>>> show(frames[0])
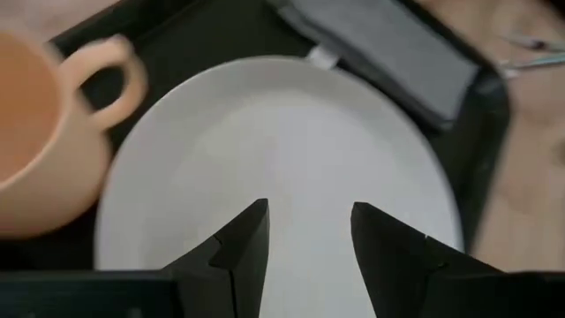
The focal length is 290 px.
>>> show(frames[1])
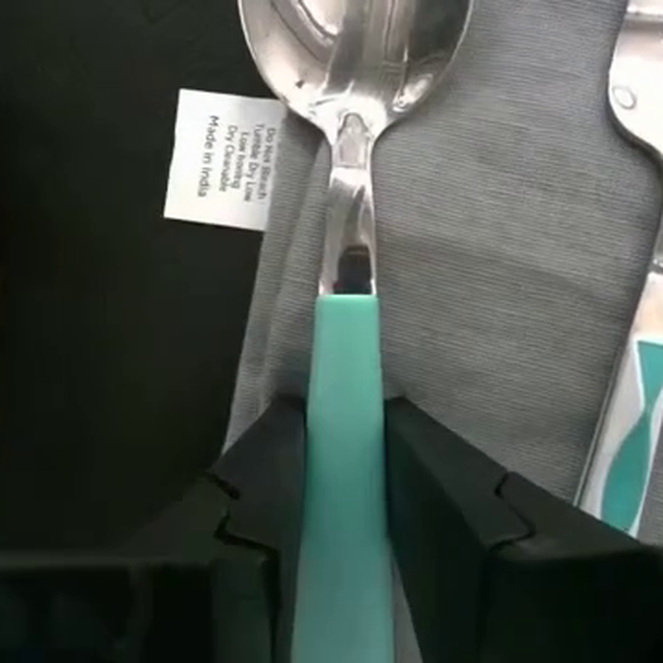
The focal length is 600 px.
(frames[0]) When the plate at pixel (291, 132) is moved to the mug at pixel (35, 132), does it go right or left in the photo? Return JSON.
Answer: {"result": "left"}
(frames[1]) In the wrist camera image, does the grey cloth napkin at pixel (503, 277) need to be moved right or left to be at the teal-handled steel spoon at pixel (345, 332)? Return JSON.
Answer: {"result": "left"}
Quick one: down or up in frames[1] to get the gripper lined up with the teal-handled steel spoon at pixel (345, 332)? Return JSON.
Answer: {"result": "up"}
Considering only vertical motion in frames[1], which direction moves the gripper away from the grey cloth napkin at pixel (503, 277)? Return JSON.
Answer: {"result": "down"}
